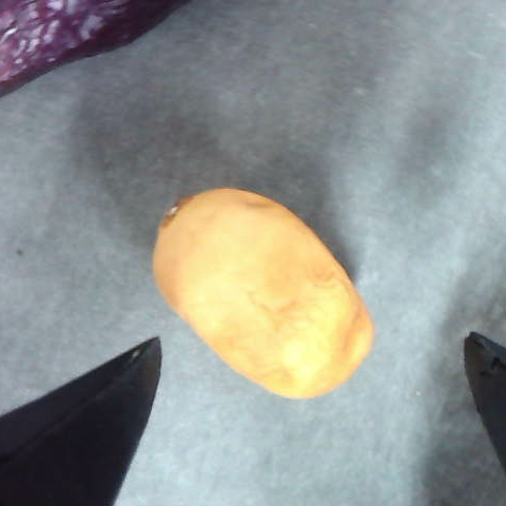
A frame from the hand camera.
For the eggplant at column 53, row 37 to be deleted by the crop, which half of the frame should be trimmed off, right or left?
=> left
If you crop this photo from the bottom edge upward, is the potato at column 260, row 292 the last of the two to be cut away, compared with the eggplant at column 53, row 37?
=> no
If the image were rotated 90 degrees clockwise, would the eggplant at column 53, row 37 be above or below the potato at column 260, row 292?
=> above
